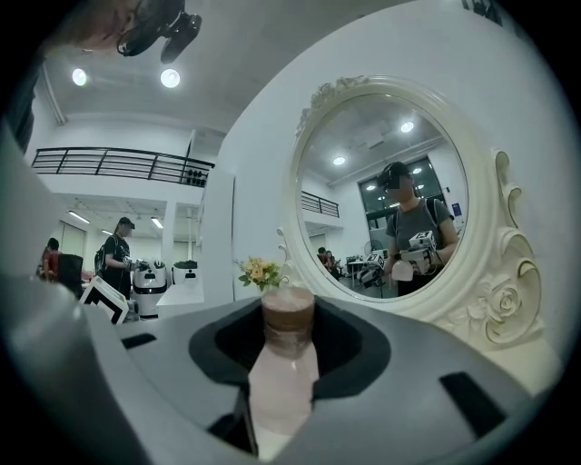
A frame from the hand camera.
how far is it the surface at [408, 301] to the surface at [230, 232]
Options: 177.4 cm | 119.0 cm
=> 119.0 cm
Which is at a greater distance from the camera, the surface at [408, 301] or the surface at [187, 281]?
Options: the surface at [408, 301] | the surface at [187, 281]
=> the surface at [187, 281]
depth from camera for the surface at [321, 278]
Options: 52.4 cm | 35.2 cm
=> 35.2 cm
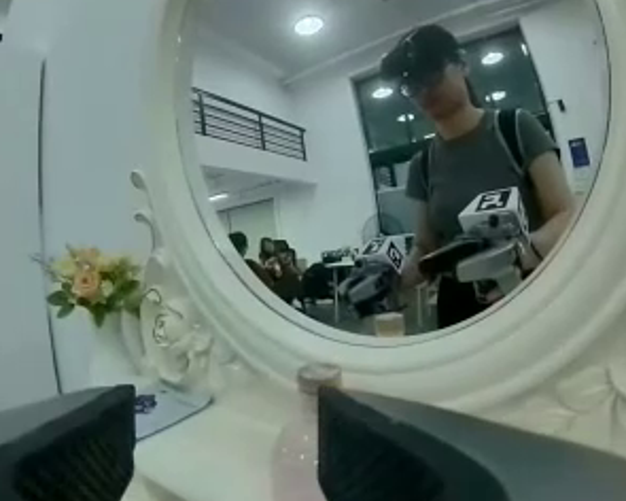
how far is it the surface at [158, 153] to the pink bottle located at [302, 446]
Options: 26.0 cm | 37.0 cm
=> 37.0 cm
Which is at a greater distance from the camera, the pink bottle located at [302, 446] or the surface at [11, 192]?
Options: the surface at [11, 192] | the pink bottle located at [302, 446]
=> the surface at [11, 192]
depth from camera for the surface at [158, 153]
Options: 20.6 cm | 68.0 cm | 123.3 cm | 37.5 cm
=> 37.5 cm
